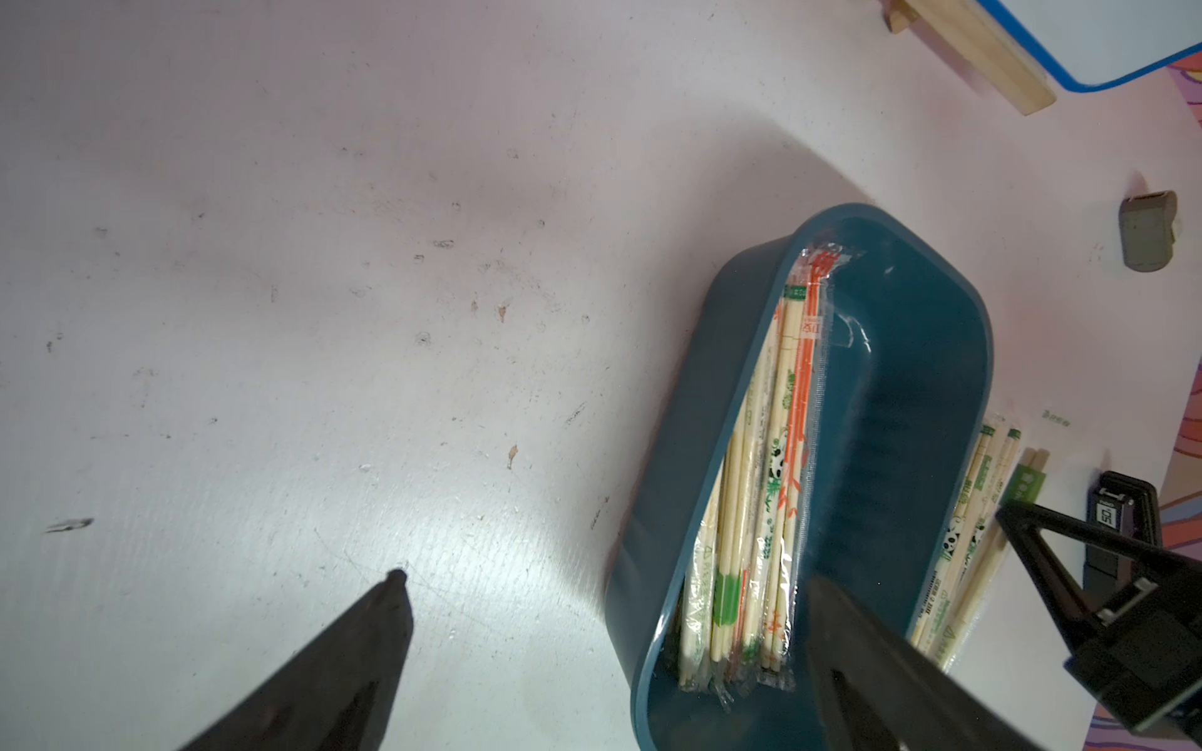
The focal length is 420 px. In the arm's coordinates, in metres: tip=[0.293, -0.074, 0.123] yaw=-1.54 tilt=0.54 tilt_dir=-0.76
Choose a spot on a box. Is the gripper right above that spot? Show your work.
Box: pixel (909, 390)
Going straight down, the gripper lands at: (509, 462)
Error right in the picture ≈ 0.241 m
Error up in the picture ≈ 0.022 m
Picture right, in the arm's axes = (cos(yaw), sin(yaw)) = (cos(-1.54), sin(-1.54)) = (0.031, -1.000)
Picture up, in the arm's axes = (-sin(yaw), cos(yaw)) = (1.000, 0.031)
Move = error right × picture right + error up × picture up = 0.241 × (0.031, -1.000) + 0.022 × (1.000, 0.031) = (0.029, -0.240) m
Target = tip + move = (0.293, -0.074) + (0.029, -0.240) = (0.322, -0.314) m
Length of the move = √(0.029² + (-0.240)²) = 0.242 m
Lined up (within 0.02 m)? 0.242 ≥ 0.02, so no
